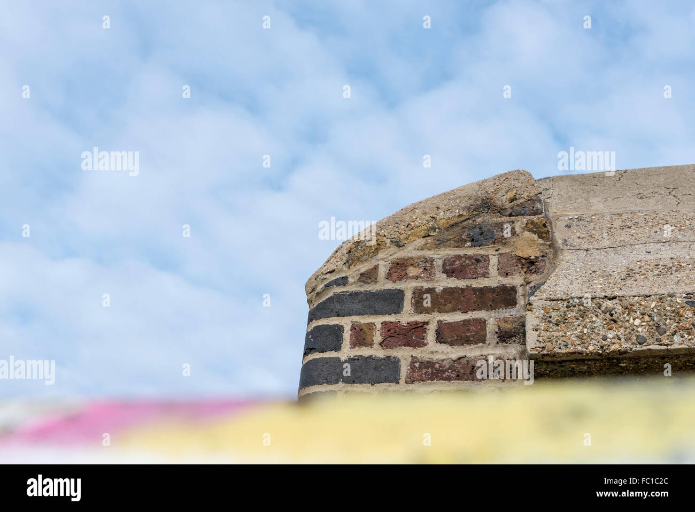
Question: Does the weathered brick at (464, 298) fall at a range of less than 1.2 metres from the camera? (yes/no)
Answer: no

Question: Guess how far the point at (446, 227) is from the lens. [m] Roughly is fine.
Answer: roughly 2.2 metres

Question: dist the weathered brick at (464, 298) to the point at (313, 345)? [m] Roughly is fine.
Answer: roughly 0.3 metres

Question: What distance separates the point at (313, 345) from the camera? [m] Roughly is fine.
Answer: roughly 2.2 metres

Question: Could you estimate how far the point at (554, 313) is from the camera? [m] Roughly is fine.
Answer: roughly 2.0 metres

